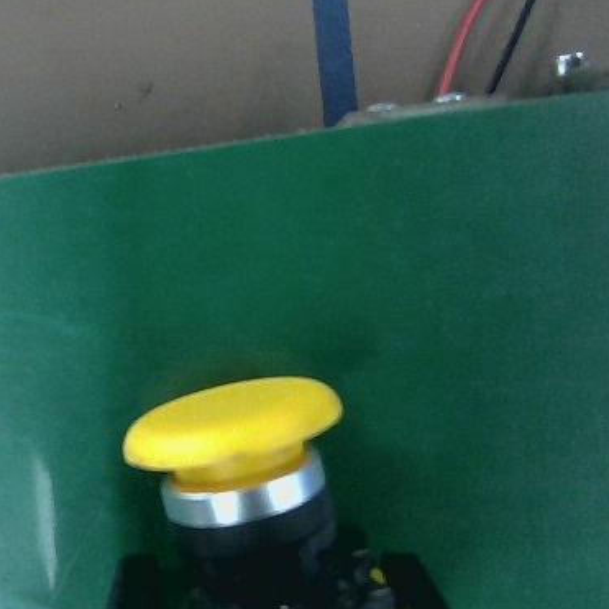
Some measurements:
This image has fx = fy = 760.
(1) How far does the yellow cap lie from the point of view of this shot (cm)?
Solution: 13.3 centimetres
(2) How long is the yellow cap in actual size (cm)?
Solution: 4.1 centimetres
